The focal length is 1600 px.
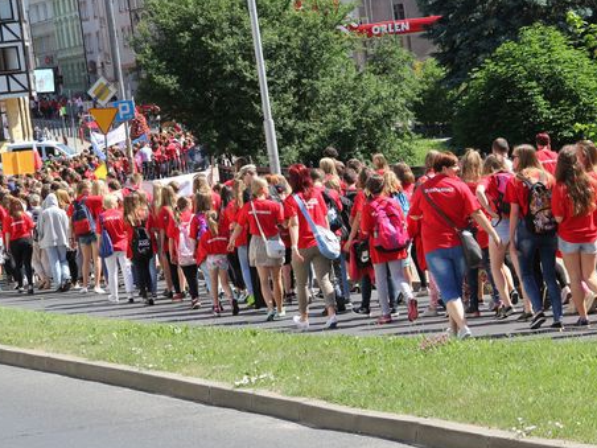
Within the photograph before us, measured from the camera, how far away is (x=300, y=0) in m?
45.8

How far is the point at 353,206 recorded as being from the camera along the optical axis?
19.6 metres

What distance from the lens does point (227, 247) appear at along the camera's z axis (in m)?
21.1

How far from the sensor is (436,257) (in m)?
14.9

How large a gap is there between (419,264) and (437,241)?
16.2ft

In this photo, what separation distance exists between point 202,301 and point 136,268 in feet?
4.25

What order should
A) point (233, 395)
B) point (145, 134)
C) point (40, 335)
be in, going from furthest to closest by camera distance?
point (145, 134)
point (40, 335)
point (233, 395)

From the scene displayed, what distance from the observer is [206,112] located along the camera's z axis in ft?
144

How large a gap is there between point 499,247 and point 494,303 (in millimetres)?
1354

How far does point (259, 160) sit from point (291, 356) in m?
29.8

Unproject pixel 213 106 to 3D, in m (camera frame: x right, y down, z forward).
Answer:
(-2.31, -3.19, 43.62)

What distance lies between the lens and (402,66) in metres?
70.2

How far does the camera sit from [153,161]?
5542 cm

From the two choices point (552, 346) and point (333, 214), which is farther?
point (333, 214)

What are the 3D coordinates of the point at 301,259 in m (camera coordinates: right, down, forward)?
(0.04, 0.41, 18.36)

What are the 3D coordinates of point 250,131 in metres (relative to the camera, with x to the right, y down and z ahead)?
(-1.32, -2.53, 44.05)

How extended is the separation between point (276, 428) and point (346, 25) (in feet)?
122

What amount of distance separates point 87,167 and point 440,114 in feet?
116

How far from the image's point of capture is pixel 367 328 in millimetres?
17772

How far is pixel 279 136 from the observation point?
43.9 metres

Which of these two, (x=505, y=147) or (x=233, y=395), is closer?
(x=233, y=395)

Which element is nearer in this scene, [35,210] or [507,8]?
[35,210]

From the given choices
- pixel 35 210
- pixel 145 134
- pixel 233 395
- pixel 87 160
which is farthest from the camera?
pixel 145 134
